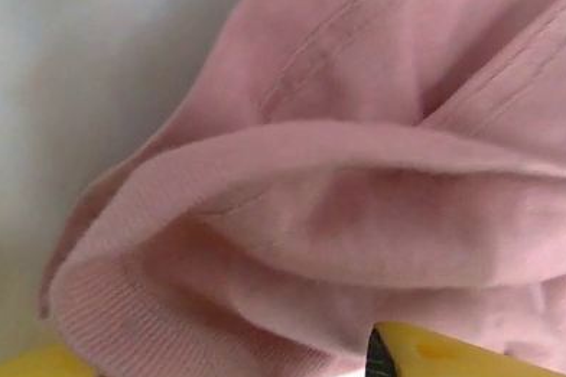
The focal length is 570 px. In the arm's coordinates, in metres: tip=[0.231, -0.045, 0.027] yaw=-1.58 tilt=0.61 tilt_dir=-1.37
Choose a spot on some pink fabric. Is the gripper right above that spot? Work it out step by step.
Pink fabric: pixel (456, 122)
Going straight down, the gripper lands at: (258, 338)
Error right in the image ≈ 0.047 m
Error up in the image ≈ 0.029 m
Image right, in the arm's axes = (cos(yaw), sin(yaw)) = (cos(-1.58), sin(-1.58)) = (-0.009, -1.000)
Image up, in the arm's axes = (-sin(yaw), cos(yaw)) = (1.000, -0.009)
Move = error right · image right + error up · image up = 0.047 · (-0.009, -1.000) + 0.029 · (1.000, -0.009) = (0.029, -0.047) m
New position = tip + move = (0.231, -0.045) + (0.029, -0.047) = (0.260, -0.092) m
Distance to move = √(0.029² + (-0.047)²) = 0.055 m
Lined up (within 0.02 m)? 0.055 ≥ 0.02, so no
